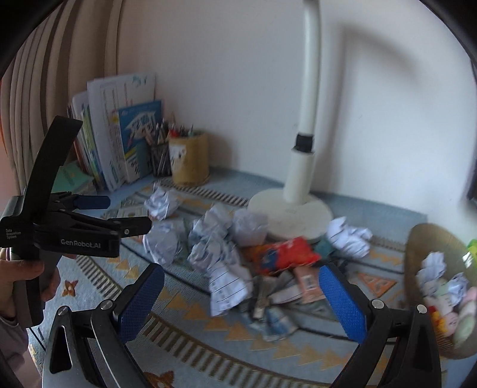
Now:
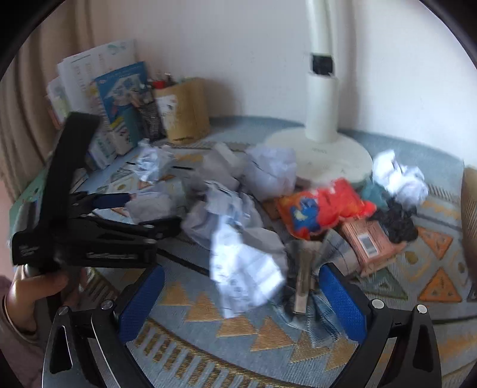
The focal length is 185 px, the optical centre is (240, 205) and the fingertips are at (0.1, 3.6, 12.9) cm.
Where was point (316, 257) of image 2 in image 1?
[272, 287]
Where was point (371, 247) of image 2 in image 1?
[312, 284]
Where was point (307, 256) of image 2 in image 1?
[266, 285]
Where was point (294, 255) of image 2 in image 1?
[258, 284]
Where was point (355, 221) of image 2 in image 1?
[303, 267]
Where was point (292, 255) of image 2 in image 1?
[257, 284]
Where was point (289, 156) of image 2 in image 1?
[263, 219]
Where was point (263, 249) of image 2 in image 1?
[239, 276]
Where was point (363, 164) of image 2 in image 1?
[322, 224]
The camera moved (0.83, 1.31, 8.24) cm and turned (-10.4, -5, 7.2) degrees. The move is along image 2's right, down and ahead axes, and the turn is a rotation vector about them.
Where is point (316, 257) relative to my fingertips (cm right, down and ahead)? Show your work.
Same point in image 1: (272, 287)
Lens distortion: small
Without the rotation = (272, 287) rotated by (10.4, 5, -7.2) degrees = (294, 245)
Shift in x = 294 - 316 = -22 px
Pixels from centre = 294 - 240 = 54 px
Depth = (focal length * move right - pixels from centre * move ahead) / shift = (185 * 0.83 - 54 * 8.24) / (-22) = (153.55 - 444.96) / (-22) = -291.41 / (-22) = 13.2 cm
Right of the camera: about 6.0 cm
Down from the camera: about 4.1 cm
Offset = (right, down, depth) - fingertips = (6.0, 4.1, 13.2) - (0.1, 3.6, 12.9) = (5.9, 0.5, 0.3) cm
Would the fingertips close on that exact spot? no
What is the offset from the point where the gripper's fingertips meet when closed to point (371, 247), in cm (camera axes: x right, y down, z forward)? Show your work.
Same point in image 1: (312, 284)
Lens distortion: too large to triangulate
Estimated depth: about 11.2 cm
Right of the camera: about 10.0 cm
Down from the camera: about 3.2 cm
Offset = (right, down, depth) - fingertips = (10.0, 3.2, 11.2) - (0.1, 3.6, 12.9) = (9.9, -0.4, -1.7) cm
Would the fingertips close on that exact spot? no
